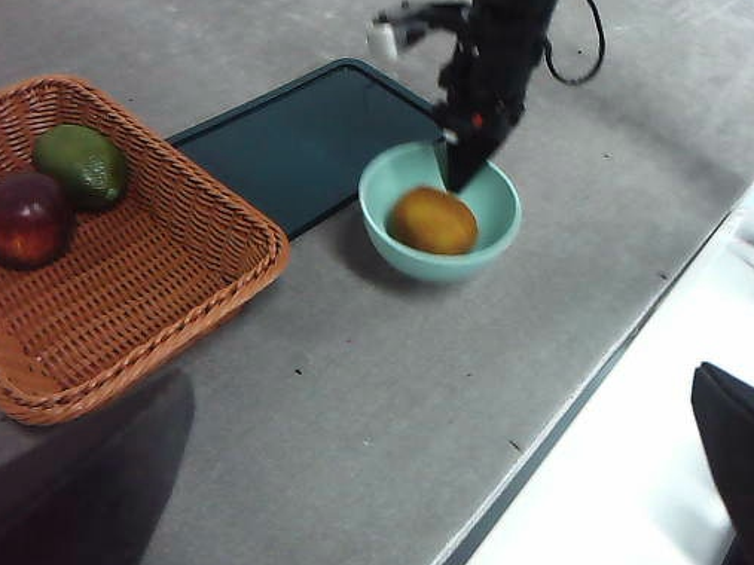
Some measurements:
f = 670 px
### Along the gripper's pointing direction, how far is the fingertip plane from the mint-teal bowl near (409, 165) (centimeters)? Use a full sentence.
The remaining forward travel before the fingers are even with the mint-teal bowl near (409, 165) is 43.9 centimeters.

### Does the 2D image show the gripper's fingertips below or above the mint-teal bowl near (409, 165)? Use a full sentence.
The gripper's fingertips appear below the mint-teal bowl near (409, 165) in the 2D image.

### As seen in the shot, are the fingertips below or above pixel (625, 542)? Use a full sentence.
In the shot, the fingertips are above pixel (625, 542).

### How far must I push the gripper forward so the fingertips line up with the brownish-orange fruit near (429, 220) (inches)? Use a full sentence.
Along where the gripper points, the separation between its tips and the brownish-orange fruit near (429, 220) is 15.2 inches.

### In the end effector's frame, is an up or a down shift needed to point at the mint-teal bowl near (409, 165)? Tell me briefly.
It's down.

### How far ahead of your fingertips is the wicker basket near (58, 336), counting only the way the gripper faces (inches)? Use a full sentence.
Projected onto the approach axis, the distance from the fingertips to the wicker basket near (58, 336) comes to 11.7 inches.

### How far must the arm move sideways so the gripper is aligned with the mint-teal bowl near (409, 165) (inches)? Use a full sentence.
The left/right displacement of the mint-teal bowl near (409, 165) relative to the tool tip is 1.2 inches left.

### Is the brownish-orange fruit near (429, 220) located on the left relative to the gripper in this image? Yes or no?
yes

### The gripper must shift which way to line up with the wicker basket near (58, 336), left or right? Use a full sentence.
From the hand's current position, the wicker basket near (58, 336) is to the left.

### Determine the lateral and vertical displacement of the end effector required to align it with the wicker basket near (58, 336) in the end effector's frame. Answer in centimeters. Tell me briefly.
It's 26.2 centimeters left and 16.2 centimeters down.

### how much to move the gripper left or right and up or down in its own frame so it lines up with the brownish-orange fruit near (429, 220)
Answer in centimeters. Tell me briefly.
It's 1.4 centimeters left and 11.1 centimeters down.

